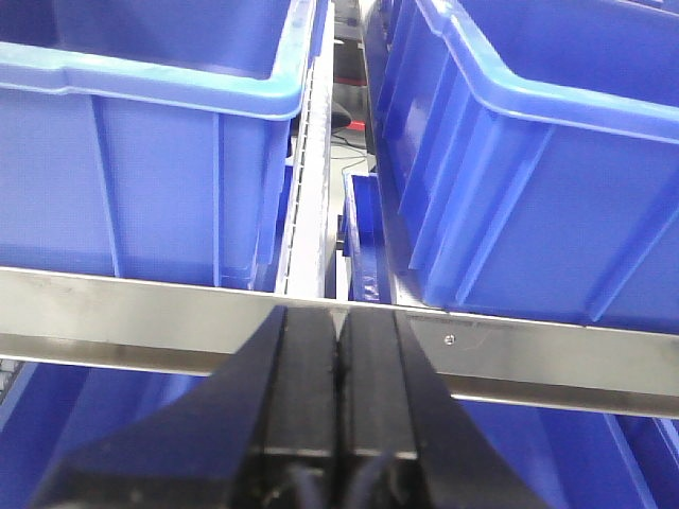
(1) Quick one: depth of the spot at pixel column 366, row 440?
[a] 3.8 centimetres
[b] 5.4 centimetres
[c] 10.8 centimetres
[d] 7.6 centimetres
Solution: d
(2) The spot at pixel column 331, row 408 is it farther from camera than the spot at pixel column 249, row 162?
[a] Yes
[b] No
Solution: b
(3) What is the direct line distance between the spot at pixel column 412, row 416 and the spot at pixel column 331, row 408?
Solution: 1.3 centimetres
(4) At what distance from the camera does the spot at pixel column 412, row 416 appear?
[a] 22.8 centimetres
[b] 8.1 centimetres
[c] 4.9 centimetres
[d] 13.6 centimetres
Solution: b
